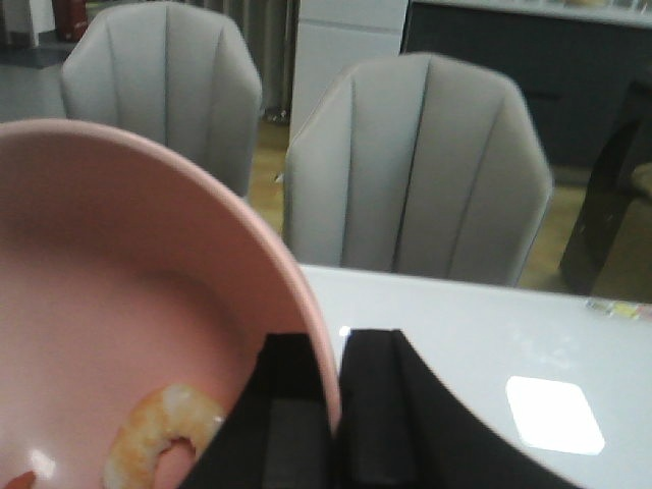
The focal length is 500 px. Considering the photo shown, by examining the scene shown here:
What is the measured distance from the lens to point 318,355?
0.310 feet

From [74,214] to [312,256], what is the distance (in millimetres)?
866

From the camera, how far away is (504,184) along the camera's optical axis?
90.8cm

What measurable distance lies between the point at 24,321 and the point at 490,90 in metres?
0.94

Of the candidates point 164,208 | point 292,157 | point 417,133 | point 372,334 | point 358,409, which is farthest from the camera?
point 417,133

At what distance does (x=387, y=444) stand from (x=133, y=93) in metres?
1.43

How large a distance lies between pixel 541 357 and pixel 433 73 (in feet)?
2.15

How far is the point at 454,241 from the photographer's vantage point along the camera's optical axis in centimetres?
99.4

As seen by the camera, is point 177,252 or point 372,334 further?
point 177,252

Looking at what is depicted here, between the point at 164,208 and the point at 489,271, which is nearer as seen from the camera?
the point at 164,208

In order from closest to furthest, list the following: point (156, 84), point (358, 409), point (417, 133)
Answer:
1. point (358, 409)
2. point (417, 133)
3. point (156, 84)

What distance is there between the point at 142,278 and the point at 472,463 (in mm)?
113

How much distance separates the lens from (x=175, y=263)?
0.14 metres

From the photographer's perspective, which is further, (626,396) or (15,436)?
(626,396)

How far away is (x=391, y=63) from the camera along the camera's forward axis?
980 millimetres

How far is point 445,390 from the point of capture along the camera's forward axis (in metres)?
0.09

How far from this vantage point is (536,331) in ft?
1.70

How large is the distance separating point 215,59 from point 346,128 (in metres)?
0.56

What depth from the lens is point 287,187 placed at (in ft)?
3.04

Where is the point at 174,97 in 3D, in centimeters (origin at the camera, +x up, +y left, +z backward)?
(37.2, 40.8, -138.3)

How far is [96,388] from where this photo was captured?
0.15 m

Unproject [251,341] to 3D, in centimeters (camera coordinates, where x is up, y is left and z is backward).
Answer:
(-3.1, 2.0, -14.2)

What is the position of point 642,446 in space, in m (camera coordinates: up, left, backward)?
(-0.171, -0.254, -0.402)
